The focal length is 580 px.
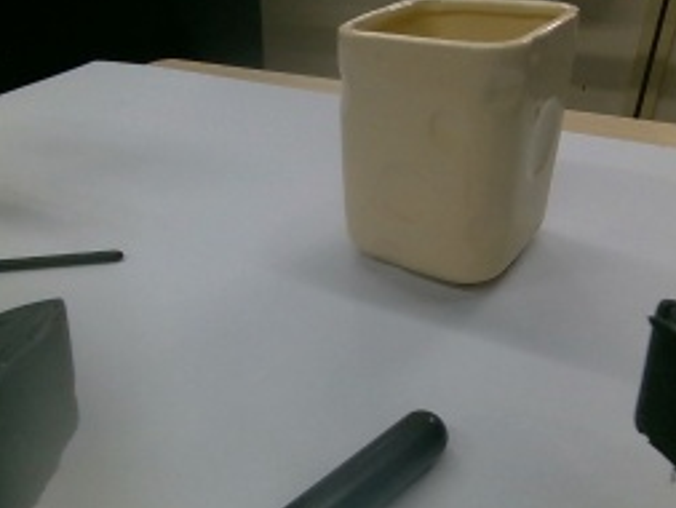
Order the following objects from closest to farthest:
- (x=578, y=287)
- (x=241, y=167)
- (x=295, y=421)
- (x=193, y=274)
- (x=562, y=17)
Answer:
(x=295, y=421), (x=562, y=17), (x=578, y=287), (x=193, y=274), (x=241, y=167)

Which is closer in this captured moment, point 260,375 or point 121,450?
point 121,450

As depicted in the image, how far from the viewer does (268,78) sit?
0.635 m

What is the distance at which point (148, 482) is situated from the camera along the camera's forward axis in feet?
0.615

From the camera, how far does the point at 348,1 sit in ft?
5.230

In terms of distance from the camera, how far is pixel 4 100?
0.567 metres

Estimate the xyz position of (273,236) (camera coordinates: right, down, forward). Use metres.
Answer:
(-0.036, -0.009, 0.317)

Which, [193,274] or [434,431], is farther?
[193,274]

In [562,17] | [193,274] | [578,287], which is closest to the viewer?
[562,17]

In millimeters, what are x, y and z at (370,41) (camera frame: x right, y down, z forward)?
(12, -82, 230)

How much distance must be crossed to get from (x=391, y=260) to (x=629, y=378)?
112mm

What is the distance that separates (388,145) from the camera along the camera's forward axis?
248mm

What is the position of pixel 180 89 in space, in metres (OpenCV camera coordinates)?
(-0.152, -0.158, 0.555)

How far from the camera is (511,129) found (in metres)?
0.226

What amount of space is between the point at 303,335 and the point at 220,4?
1238 mm

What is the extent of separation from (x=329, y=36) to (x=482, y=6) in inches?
58.51

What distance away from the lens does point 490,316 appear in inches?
9.95

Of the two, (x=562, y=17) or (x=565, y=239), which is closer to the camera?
(x=562, y=17)

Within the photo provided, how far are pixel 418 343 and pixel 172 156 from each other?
26.0 centimetres

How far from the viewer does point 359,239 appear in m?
0.288

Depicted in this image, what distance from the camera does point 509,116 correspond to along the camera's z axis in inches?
8.74

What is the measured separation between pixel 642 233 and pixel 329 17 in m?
1.499

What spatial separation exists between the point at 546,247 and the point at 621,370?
3.44 inches
